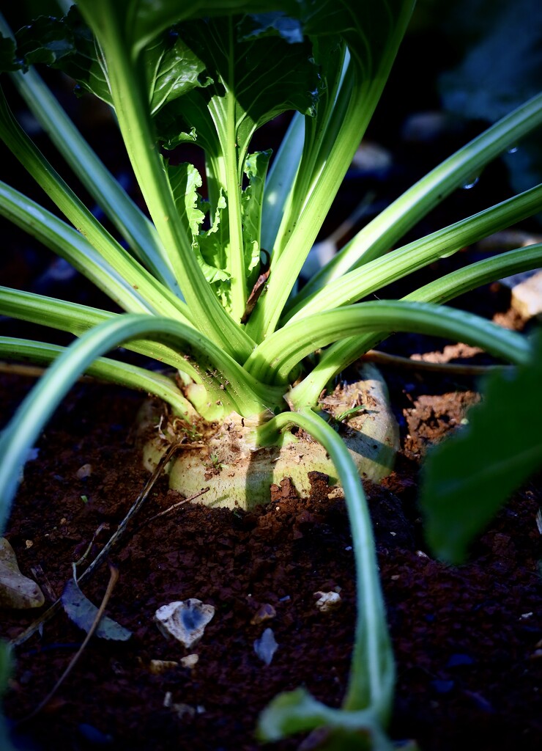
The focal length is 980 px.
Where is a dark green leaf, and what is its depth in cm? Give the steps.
Pixel: (239, 83)
Opposite edges: (157, 120), (311, 54)
Size in pixels = √((311 − 157)² + (120 − 54)²) = 168 px
Real size ≈ 7.6 cm
Depth = focal length × real size ÷ size in pixels = 980 × 7.6 ÷ 168 = 44.3 cm
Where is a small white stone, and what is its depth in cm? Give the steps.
Pixel: (184, 620)
Opposite edges: (156, 624), (212, 617)
Size in pixels = √((212 − 156)² + (624 − 617)²) = 56 px
Real size ≈ 2.3 cm
Depth = focal length × real size ÷ size in pixels = 980 × 2.3 ÷ 56 = 40.2 cm
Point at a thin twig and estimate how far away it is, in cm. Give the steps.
Pixel: (105, 548)
Opposite edges: (17, 645), (181, 444)
Size in pixels = √((181 − 17)² + (645 − 444)²) = 259 px
Real size ≈ 11.7 cm
Depth = focal length × real size ÷ size in pixels = 980 × 11.7 ÷ 259 = 44.3 cm
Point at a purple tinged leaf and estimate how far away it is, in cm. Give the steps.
Pixel: (88, 614)
Opposite edges: (62, 592), (125, 640)
Size in pixels = √((125 − 62)² + (640 − 592)²) = 79 px
Real size ≈ 3.3 cm
Depth = focal length × real size ÷ size in pixels = 980 × 3.3 ÷ 79 = 40.9 cm
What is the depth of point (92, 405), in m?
0.571
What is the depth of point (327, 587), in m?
0.415
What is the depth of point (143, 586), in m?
0.427
